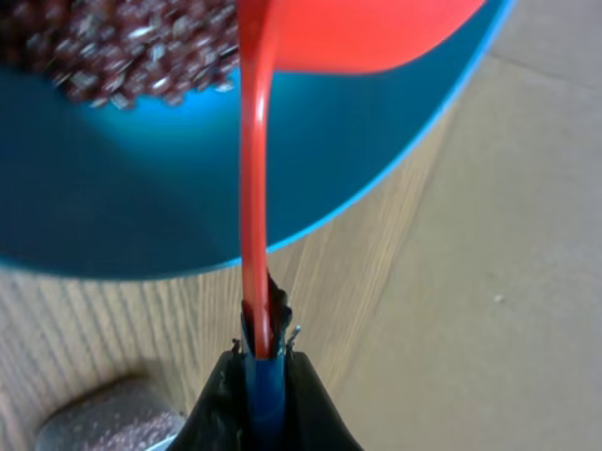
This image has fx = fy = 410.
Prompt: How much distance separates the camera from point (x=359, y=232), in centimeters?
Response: 37.5 cm

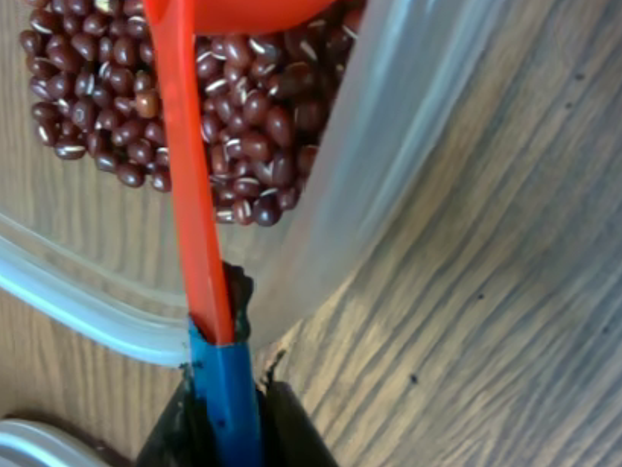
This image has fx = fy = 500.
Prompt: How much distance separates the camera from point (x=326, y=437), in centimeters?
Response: 19.0 cm

